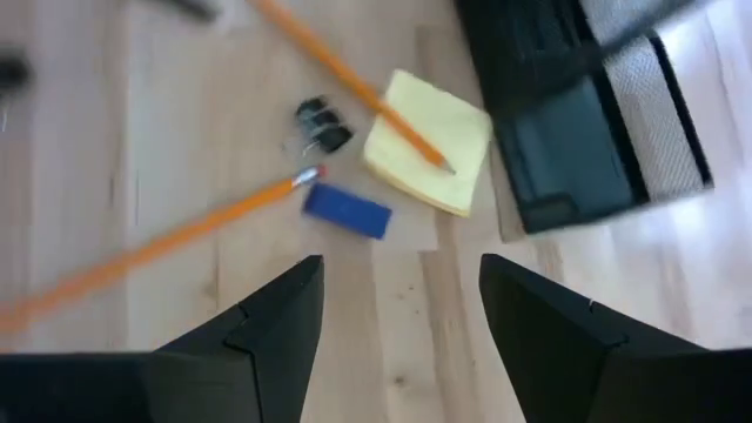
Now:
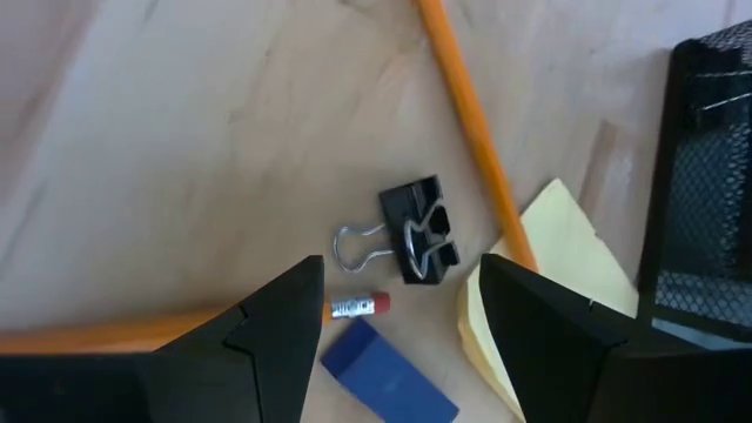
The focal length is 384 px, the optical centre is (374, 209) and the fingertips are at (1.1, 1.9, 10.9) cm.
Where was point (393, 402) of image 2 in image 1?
[349, 215]
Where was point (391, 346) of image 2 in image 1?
[337, 189]
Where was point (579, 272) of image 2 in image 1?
[437, 114]
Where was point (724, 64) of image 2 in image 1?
out of view
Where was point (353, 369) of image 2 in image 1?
[319, 204]
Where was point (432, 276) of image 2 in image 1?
[340, 144]
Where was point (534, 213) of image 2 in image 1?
[391, 92]
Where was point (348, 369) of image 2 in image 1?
[316, 205]
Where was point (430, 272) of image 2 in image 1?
[337, 142]
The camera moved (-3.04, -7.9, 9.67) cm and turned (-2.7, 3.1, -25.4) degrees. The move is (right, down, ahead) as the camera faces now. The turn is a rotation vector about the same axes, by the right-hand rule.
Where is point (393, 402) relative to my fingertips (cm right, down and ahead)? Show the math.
In image 1: (349, 215)
Lens distortion: small
With the camera's turn undone = (349, 215) rotated by (2.7, -3.1, 25.4) degrees = (332, 182)
Shift in y = 182 - 402 = -220 px
Pixels from centre = 182 - 209 = -27 px
Depth = (focal length · move down - pixels from centre · move ahead) / shift = (384 · (-7.9) - (-27) · 9.67) / (-220) = (-3033.6 - (-261.09)) / (-220) = -2772.51 / (-220) = 12.6 cm
Right of the camera = (x - centre x) · depth / focal length = (393 - 374) · 12.6 / 384 = 0.6 cm
Down from the camera = (y - centre y) · depth / focal length = (402 - 209) · 12.6 / 384 = 6.3 cm
From the fingertips = (right, down, depth) - fingertips = (0.6, 6.3, 12.6) - (1.1, 1.9, 10.9) = (-0.5, 4.4, 1.7) cm
If I closed now, would that point be between the fingertips? no
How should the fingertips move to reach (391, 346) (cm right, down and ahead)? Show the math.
In image 1: (337, 189)
Lens distortion: small
With the camera's turn undone = (337, 189) rotated by (2.7, -3.1, 25.4) degrees = (333, 153)
Shift in y = 153 - 346 = -193 px
Pixels from centre = 153 - 209 = -56 px
Depth = (focal length · move down - pixels from centre · move ahead) / shift = (384 · (-7.9) - (-56) · 9.67) / (-193) = (-3033.6 - (-541.52)) / (-193) = -2492.08 / (-193) = 12.9 cm
Right of the camera = (x - centre x) · depth / focal length = (391 - 374) · 12.9 / 384 = 0.6 cm
Down from the camera = (y - centre y) · depth / focal length = (346 - 209) · 12.9 / 384 = 4.6 cm
From the fingertips = (right, down, depth) - fingertips = (0.6, 4.6, 12.9) - (1.1, 1.9, 10.9) = (-0.5, 2.7, 2.0) cm
If I closed now, would that point be between the fingertips? no
